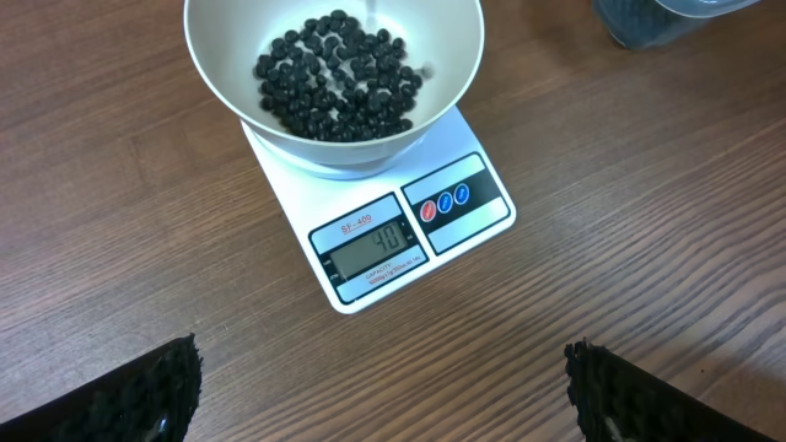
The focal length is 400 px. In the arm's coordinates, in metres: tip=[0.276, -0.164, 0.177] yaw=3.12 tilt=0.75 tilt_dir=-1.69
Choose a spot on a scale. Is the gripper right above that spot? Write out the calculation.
Scale: at (388, 215)
Spot straight below the gripper: (366, 349)
Error right in the picture ≈ 0.012 m
Error up in the picture ≈ 0.090 m
Picture right, in the arm's axes = (cos(yaw), sin(yaw)) = (cos(3.12), sin(3.12)) = (-1.000, 0.022)
Picture up, in the arm's axes = (-sin(yaw), cos(yaw)) = (-0.022, -1.000)
Move = error right * picture right + error up * picture up = 0.012 * (-1.000, 0.022) + 0.090 * (-0.022, -1.000) = (-0.014, -0.090) m
Target = tip + move = (0.276, -0.164) + (-0.014, -0.090) = (0.262, -0.254) m
Distance to move = sqrt((-0.014)^2 + (-0.090)^2) = 0.091 m
Lined up (within 0.02 m)? 0.091 >= 0.02, so no
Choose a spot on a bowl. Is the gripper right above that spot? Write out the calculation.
Bowl: at (233, 26)
Spot straight below the gripper: (366, 349)
Error right in the picture ≈ -0.091 m
Error up in the picture ≈ 0.195 m
Picture right, in the arm's axes = (cos(yaw), sin(yaw)) = (cos(3.12), sin(3.12)) = (-1.000, 0.022)
Picture up, in the arm's axes = (-sin(yaw), cos(yaw)) = (-0.022, -1.000)
Move = error right * picture right + error up * picture up = -0.091 * (-1.000, 0.022) + 0.195 * (-0.022, -1.000) = (0.087, -0.197) m
Target = tip + move = (0.276, -0.164) + (0.087, -0.197) = (0.363, -0.361) m
Distance to move = sqrt(0.087^2 + (-0.197)^2) = 0.215 m
Lined up (within 0.02 m)? 0.215 >= 0.02, so no
